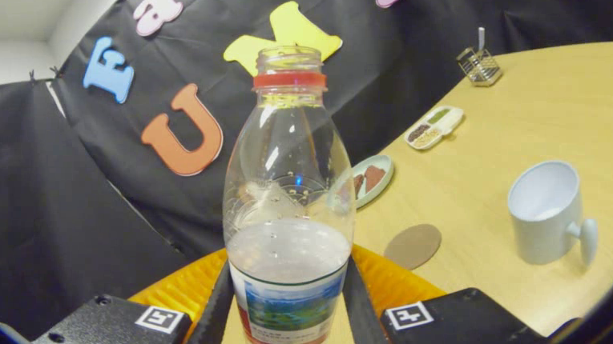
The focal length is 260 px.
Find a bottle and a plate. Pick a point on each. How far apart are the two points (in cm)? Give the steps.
Bottle: pixel (289, 190), depth ≈ 9.5 cm
Plate: pixel (378, 162), depth ≈ 65.3 cm
Gap across the image ≈ 24.4 cm
Depth gap = 65.3 − 9.5 = 55.8 cm
Total distance = √(gap across the image² + depth gap²) = √(24.4² + 55.8²) = 60.9 cm
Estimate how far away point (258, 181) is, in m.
0.095
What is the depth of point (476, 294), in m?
0.061
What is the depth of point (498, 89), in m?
0.538
